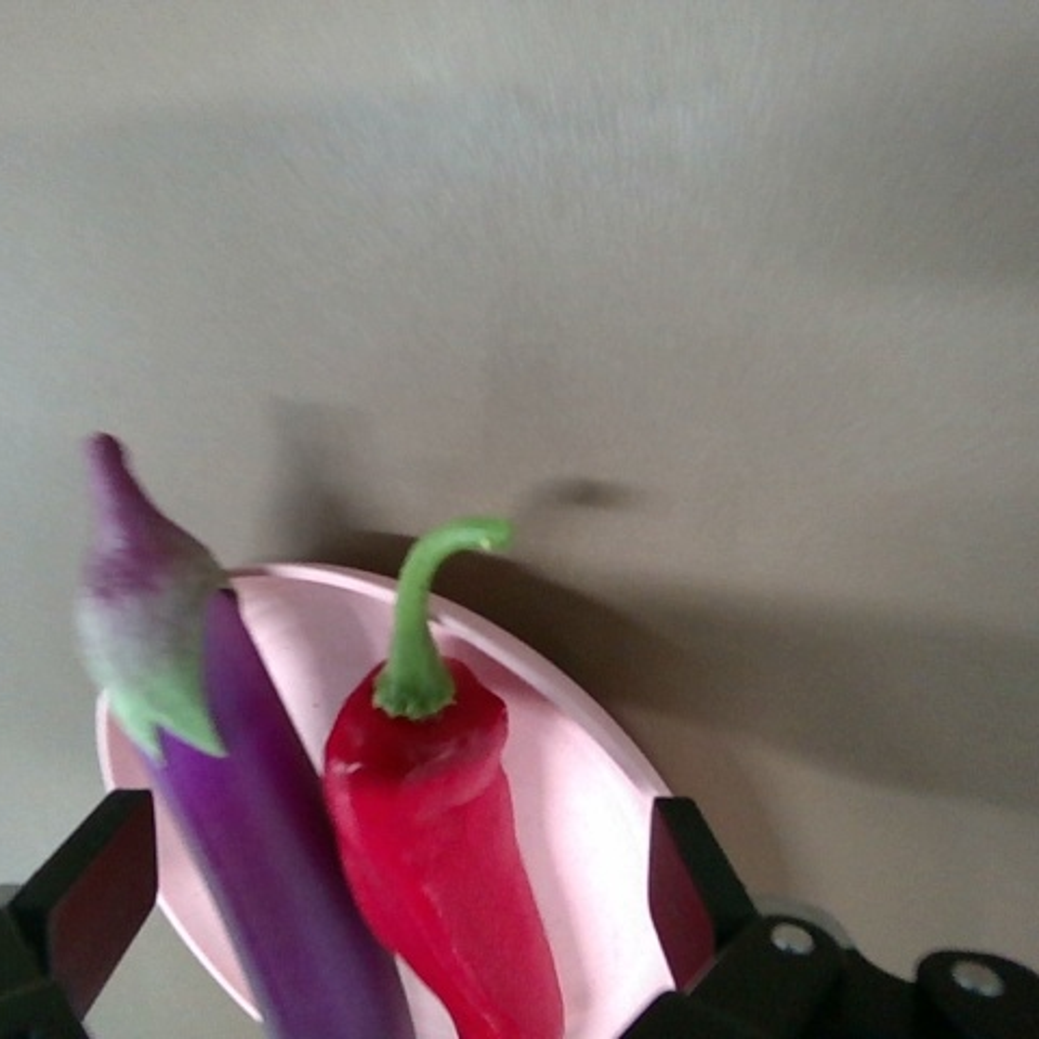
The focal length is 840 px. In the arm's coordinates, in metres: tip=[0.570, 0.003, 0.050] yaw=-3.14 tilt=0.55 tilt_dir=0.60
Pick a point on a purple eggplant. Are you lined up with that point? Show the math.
Purple eggplant: at (174, 661)
Going straight down, the gripper lands at: (437, 803)
Offset right in the image ≈ -0.054 m
Offset up in the image ≈ 0.029 m
Image right, in the arm's axes = (cos(yaw), sin(yaw)) = (cos(-3.14), sin(-3.14)) = (-1.000, -0.002)
Image up, in the arm's axes = (-sin(yaw), cos(yaw)) = (0.002, -1.000)
Move = offset right × image right + offset up × image up = -0.054 × (-1.000, -0.002) + 0.029 × (0.002, -1.000) = (0.054, -0.029) m
New position = tip + move = (0.570, 0.003) + (0.054, -0.029) = (0.624, -0.026) m
Length of the move = √(0.054² + (-0.029)²) = 0.061 m
Lined up (within 0.02 m)? 0.061 ≥ 0.02, so no
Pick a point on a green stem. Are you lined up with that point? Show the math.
Green stem: at (414, 687)
Going straight down, the gripper lands at: (437, 803)
Offset right in the image ≈ -0.007 m
Offset up in the image ≈ 0.024 m
Image right, in the arm's axes = (cos(yaw), sin(yaw)) = (cos(-3.14), sin(-3.14)) = (-1.000, -0.002)
Image up, in the arm's axes = (-sin(yaw), cos(yaw)) = (0.002, -1.000)
Move = offset right × image right + offset up × image up = -0.007 × (-1.000, -0.002) + 0.024 × (0.002, -1.000) = (0.007, -0.024) m
New position = tip + move = (0.570, 0.003) + (0.007, -0.024) = (0.577, -0.021) m
Length of the move = √(0.007² + (-0.024)²) = 0.025 m
Lined up (within 0.02 m)? 0.025 ≥ 0.02, so no
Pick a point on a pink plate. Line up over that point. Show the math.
Pink plate: at (583, 780)
Going straight down, the gripper lands at: (437, 803)
Offset right in the image ≈ 0.019 m
Offset up in the image ≈ -0.016 m, after correcting for the viewing angle (in raw pixels, the point is above the landing spot)
Image right, in the arm's axes = (cos(yaw), sin(yaw)) = (cos(-3.14), sin(-3.14)) = (-1.000, -0.002)
Image up, in the arm's axes = (-sin(yaw), cos(yaw)) = (0.002, -1.000)
Move = offset right × image right + offset up × image up = 0.019 × (-1.000, -0.002) + (-0.016) × (0.002, -1.000) = (-0.019, 0.016) m
New position = tip + move = (0.570, 0.003) + (-0.019, 0.016) = (0.551, 0.019) m
Length of the move = √((-0.019)² + 0.016²) = 0.025 m
Lined up to begin with (within 0.02 m)? 0.025 ≥ 0.02, so no
